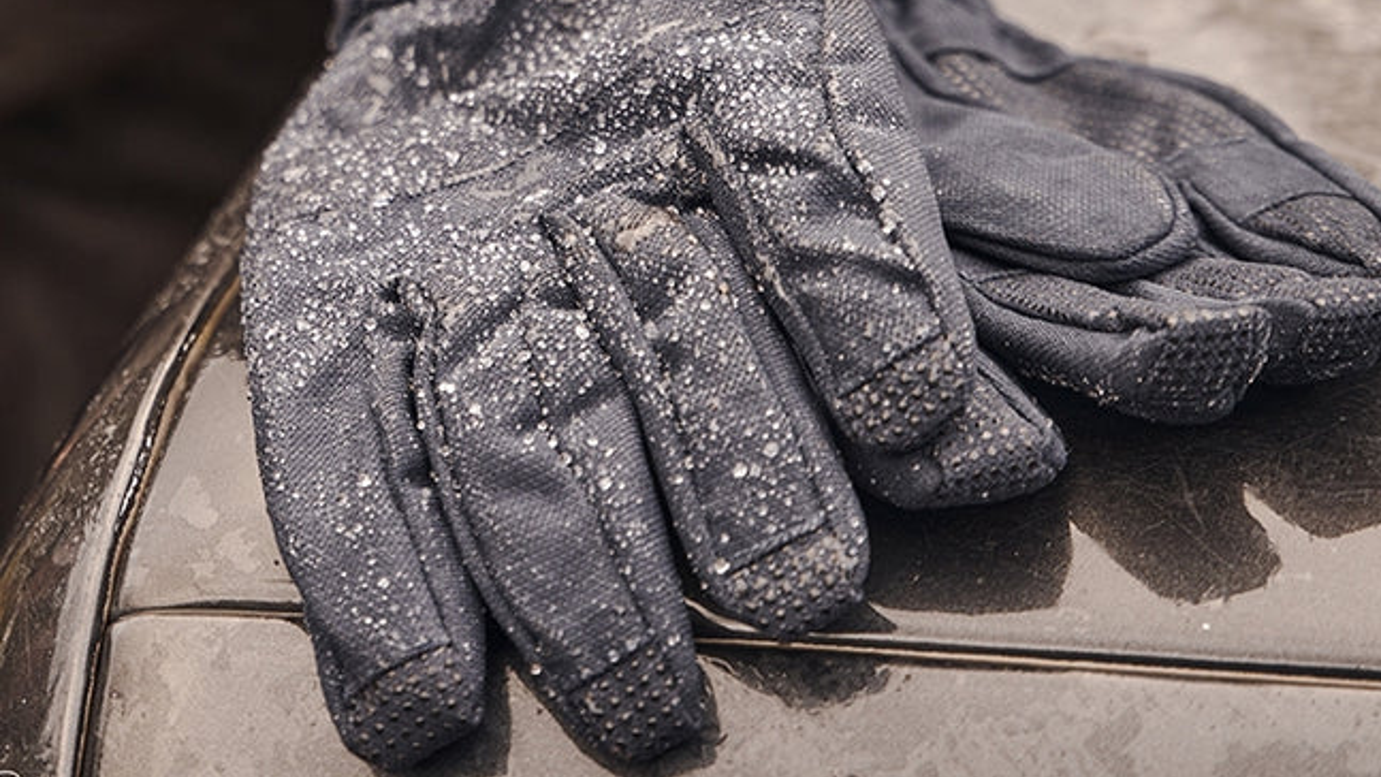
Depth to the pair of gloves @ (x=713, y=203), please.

0.586 m.

